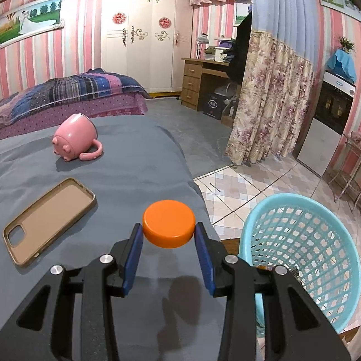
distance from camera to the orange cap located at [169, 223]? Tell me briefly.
Close to 11.7 cm.
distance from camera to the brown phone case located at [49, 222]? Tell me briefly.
Close to 16.9 cm.
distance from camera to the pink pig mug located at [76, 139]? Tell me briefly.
Close to 25.6 cm.
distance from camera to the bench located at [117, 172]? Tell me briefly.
Close to 26.1 cm.
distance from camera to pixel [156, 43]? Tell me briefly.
Close to 204.9 cm.
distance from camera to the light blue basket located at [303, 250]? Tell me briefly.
Close to 27.3 cm.
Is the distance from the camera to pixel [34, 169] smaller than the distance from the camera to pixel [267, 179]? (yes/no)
Yes
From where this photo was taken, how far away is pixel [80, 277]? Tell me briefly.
5.9 cm or so.
